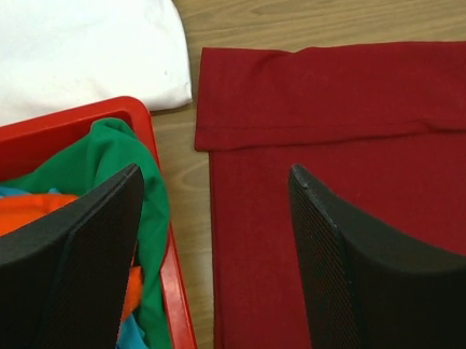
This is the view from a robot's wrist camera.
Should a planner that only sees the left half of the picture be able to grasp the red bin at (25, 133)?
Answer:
yes
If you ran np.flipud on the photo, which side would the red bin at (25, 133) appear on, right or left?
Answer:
left
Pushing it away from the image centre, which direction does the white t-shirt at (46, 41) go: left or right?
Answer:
left
